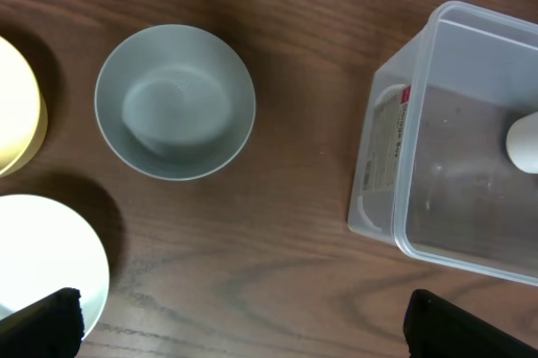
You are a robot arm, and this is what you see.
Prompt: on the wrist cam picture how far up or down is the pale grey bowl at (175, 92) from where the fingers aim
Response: Up by 0.017 meters

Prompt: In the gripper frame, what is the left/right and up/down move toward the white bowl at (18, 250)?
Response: Left by 0.178 meters, then down by 0.093 meters

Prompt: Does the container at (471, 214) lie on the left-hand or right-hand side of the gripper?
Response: Right

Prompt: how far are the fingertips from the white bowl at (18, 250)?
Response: 0.251 meters

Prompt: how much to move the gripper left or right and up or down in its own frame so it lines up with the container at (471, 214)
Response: Right by 0.235 meters, then down by 0.101 meters

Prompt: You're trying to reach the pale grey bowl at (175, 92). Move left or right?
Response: Left

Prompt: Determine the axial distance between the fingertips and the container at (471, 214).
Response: 0.222 meters

